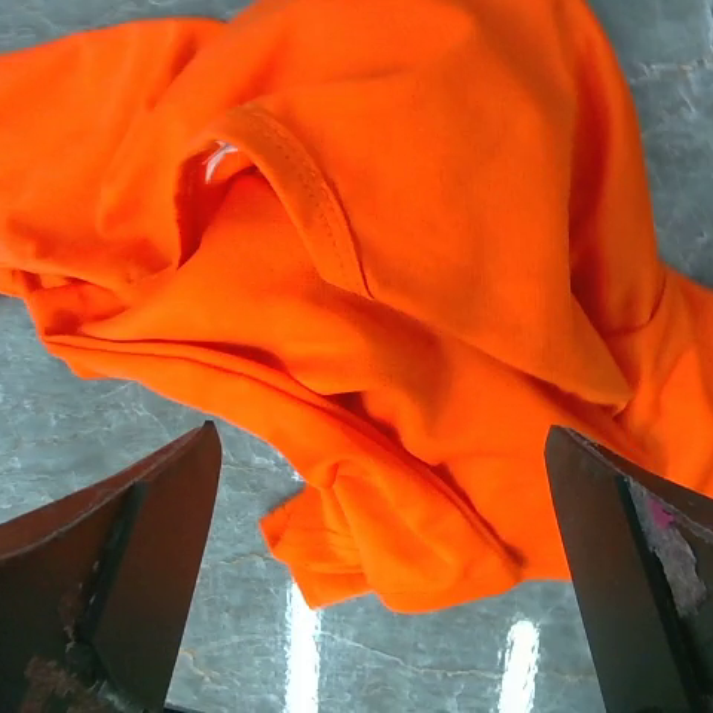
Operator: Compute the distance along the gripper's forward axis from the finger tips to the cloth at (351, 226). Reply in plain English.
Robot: Looking down the gripper's axis, the fingertips are behind the cloth at (351, 226) by 5.8 cm.
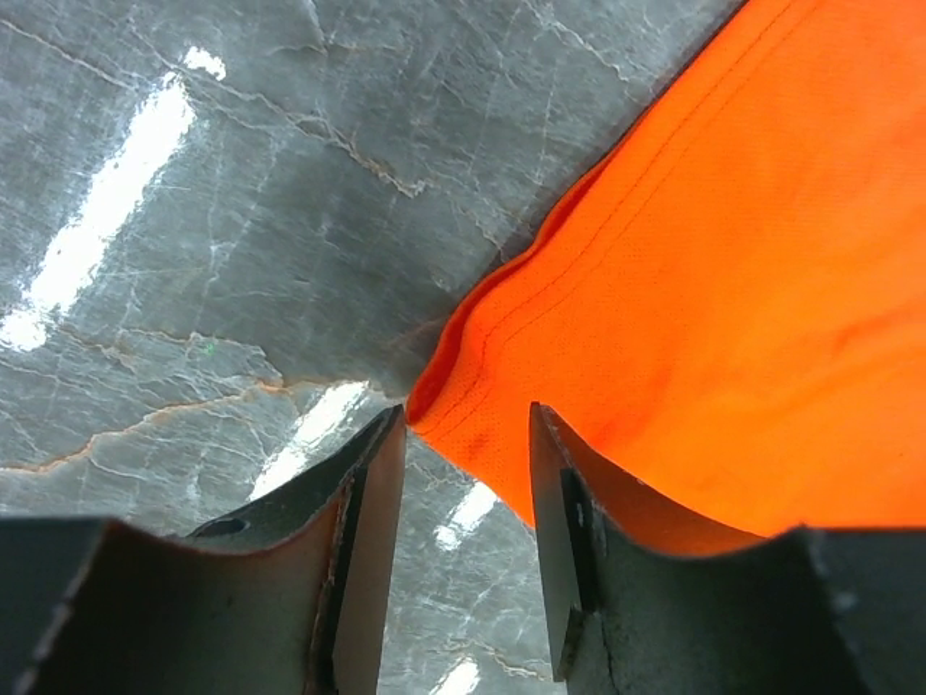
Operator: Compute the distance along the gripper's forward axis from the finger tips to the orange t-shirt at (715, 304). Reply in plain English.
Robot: Looking down the gripper's axis, the fingertips are behind the orange t-shirt at (715, 304) by 5.3 cm.
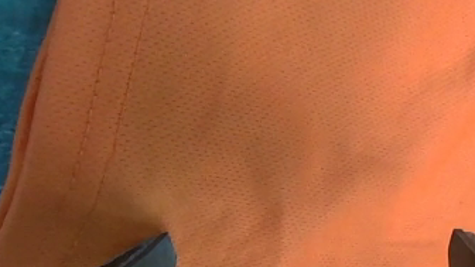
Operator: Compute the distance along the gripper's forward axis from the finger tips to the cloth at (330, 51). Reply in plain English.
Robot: Looking down the gripper's axis, the fingertips are behind the cloth at (330, 51) by 4.7 cm.
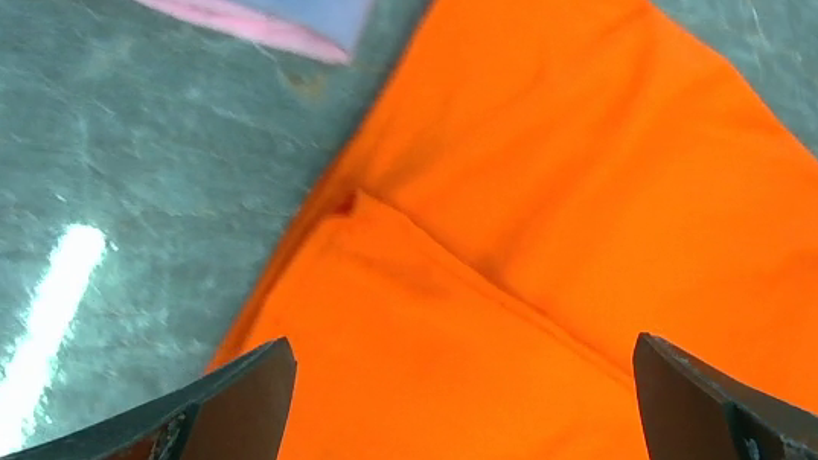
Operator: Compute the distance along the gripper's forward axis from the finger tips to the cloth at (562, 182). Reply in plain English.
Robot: Looking down the gripper's axis, the fingertips are behind the cloth at (562, 182) by 15.7 cm.
